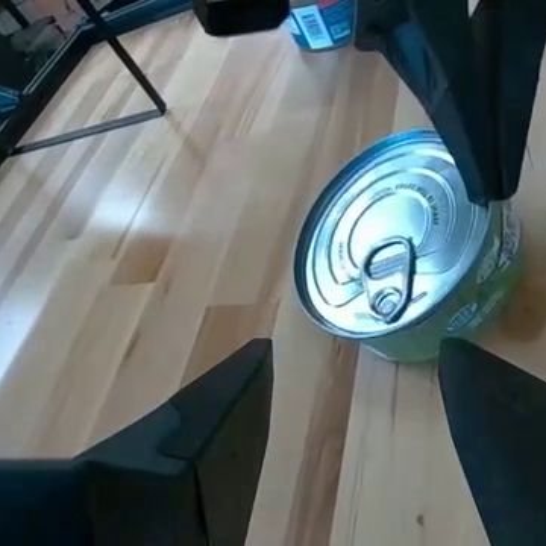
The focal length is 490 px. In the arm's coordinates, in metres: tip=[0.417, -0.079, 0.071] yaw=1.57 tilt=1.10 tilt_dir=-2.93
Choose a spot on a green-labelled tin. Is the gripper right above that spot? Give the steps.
Green-labelled tin: pixel (407, 258)
Going straight down, the gripper lands at: (436, 475)
Gap right in the picture ≈ 0.008 m (as if seen from straight overhead; perspective puts the point's pixel left of the landing spot)
Gap up in the picture ≈ 0.059 m
Picture right, in the arm's axes = (cos(yaw), sin(yaw)) = (cos(1.57), sin(1.57)) = (0.001, 1.000)
Picture up, in the arm's axes = (-sin(yaw), cos(yaw)) = (-1.000, 0.001)
Move = gap right × picture right + gap up × picture up = 0.008 × (0.001, 1.000) + 0.059 × (-1.000, 0.001) = (-0.059, 0.008) m
Goal = tip + move = (0.417, -0.079) + (-0.059, 0.008) = (0.358, -0.071) m
Distance to move = √((-0.059)² + 0.008²) = 0.060 m
Lined up (within 0.02 m)? 0.060 ≥ 0.02, so no
